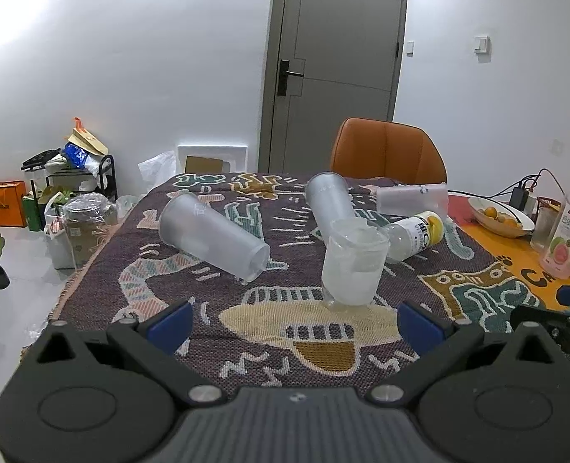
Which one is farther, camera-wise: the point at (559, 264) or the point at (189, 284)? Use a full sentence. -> Of the point at (559, 264) and the point at (189, 284), the one sitting further away is the point at (559, 264).
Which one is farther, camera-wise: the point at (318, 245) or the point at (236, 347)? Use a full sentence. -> Of the point at (318, 245) and the point at (236, 347), the one sitting further away is the point at (318, 245).
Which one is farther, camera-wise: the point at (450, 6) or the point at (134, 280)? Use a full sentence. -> Of the point at (450, 6) and the point at (134, 280), the one sitting further away is the point at (450, 6).
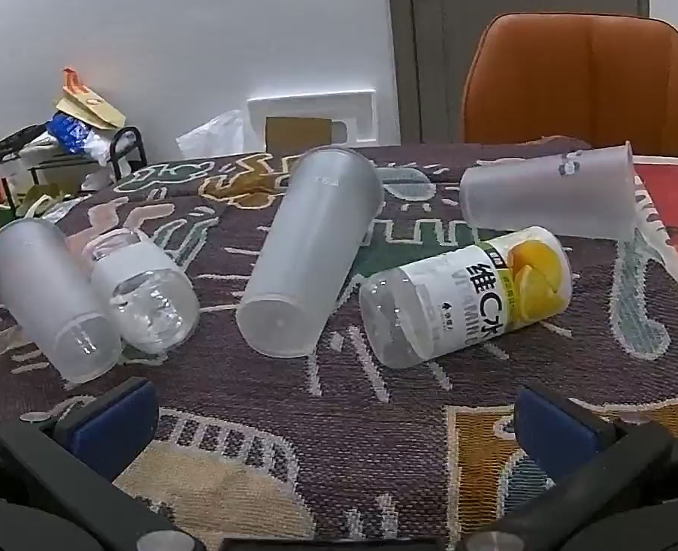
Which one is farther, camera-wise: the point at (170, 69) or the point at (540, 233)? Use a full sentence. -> Of the point at (170, 69) and the point at (540, 233), the one sitting further away is the point at (170, 69).
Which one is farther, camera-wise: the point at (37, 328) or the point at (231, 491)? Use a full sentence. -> Of the point at (37, 328) and the point at (231, 491), the one sitting further away is the point at (37, 328).
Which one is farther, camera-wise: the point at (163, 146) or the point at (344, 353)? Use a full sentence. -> Of the point at (163, 146) and the point at (344, 353), the one sitting further away is the point at (163, 146).
